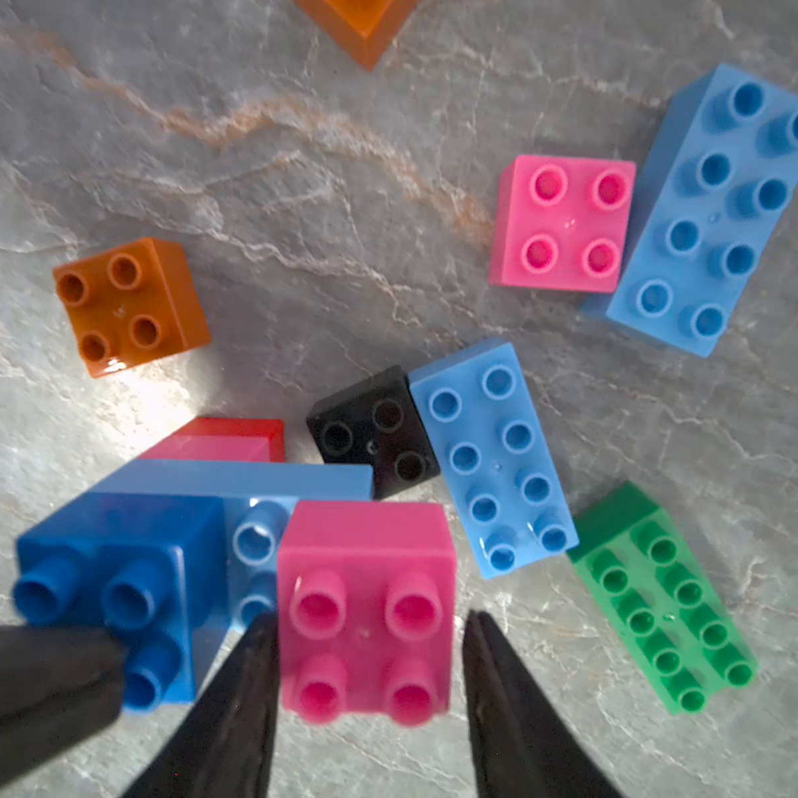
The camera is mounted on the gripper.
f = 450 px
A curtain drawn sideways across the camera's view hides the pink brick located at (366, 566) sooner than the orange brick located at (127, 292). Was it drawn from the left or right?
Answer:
right
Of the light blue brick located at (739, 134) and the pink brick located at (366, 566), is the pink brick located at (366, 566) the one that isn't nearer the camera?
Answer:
no
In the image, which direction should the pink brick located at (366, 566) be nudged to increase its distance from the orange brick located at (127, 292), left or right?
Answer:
right
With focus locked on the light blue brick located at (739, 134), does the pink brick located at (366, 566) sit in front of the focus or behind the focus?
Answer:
in front of the focus
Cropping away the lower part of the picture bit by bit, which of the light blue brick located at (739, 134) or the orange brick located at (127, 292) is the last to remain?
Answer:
the light blue brick
